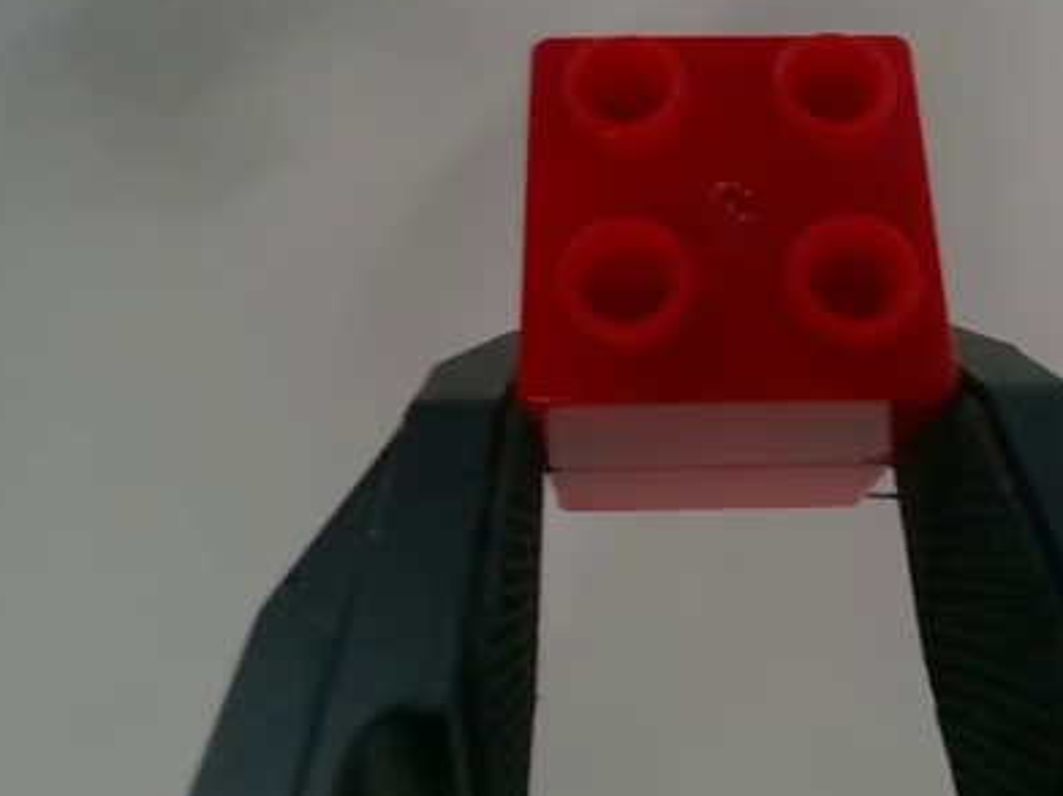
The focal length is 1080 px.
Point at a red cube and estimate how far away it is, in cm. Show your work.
Pixel: (738, 335)
Opposite edges: (526, 271), (939, 271)
Apparent size = 939 - 526 = 413 px
Physical size: about 3.1 cm
Distance = focal length * physical size / apparent size = 1080 * 3.1 / 413 = 8.1 cm
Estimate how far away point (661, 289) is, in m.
0.081
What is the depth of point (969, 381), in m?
0.079
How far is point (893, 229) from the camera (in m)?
0.079
